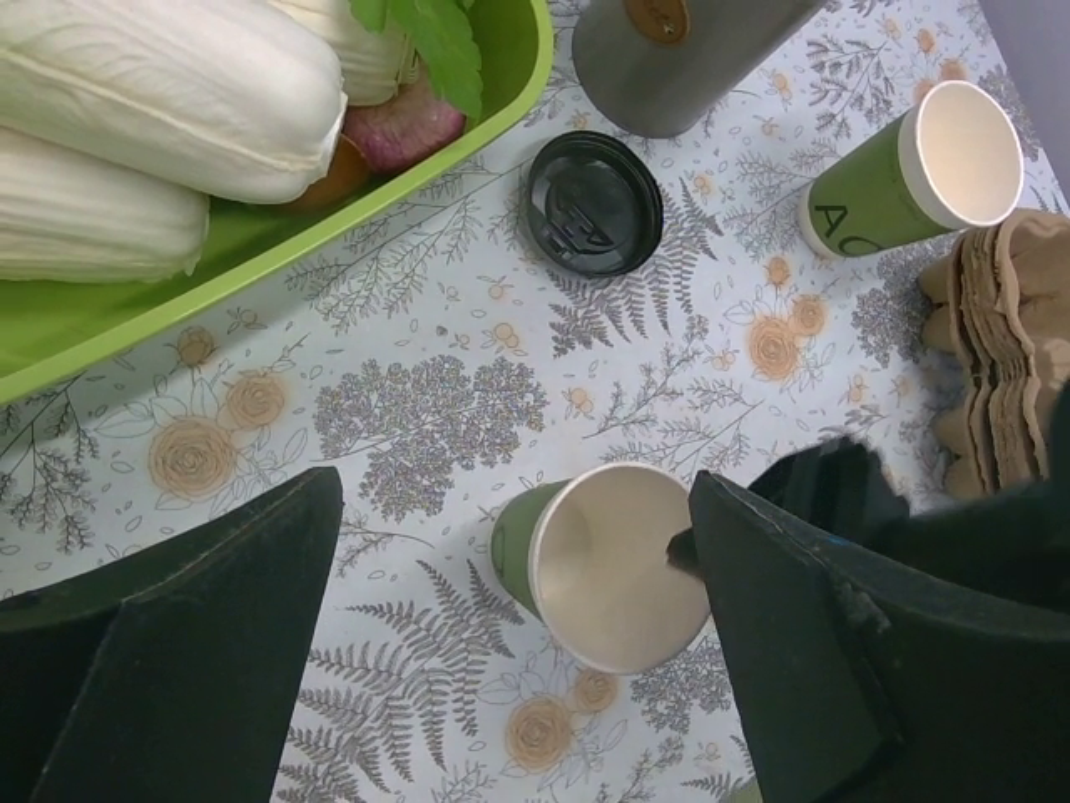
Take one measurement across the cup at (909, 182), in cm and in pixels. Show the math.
Actual size ≈ 7.4 cm
Opposite edges: (874, 135), (947, 231)
Apparent size = √((947 − 874)² + (231 − 135)²) = 121 px
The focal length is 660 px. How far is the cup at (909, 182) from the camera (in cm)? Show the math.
Distance = focal length × actual size / apparent size = 660 × 7.4 / 121 = 40.4 cm
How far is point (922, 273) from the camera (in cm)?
50.1
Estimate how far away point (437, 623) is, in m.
0.354
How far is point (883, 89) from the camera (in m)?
0.519
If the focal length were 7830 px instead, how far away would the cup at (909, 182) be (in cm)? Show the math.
Distance = focal length × actual size / apparent size = 7830 × 7.4 / 121 = 478.9 cm
